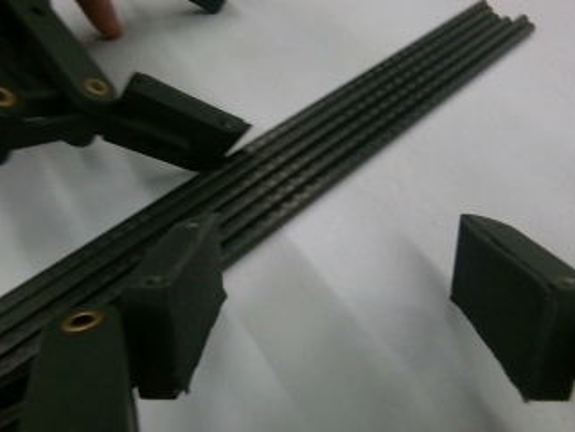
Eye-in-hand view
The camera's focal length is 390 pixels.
Question: What is the true 3D distance from the surface at column 193, row 297 to the surface at column 398, row 180?
Answer: 3.2 inches

Question: What is the true 3D distance from the surface at column 403, row 225 to the surface at column 4, row 308?
Answer: 4.8 inches

Question: What is the true 3D distance from the surface at column 184, row 179 to the surface at column 374, row 278?
Answer: 2.9 inches

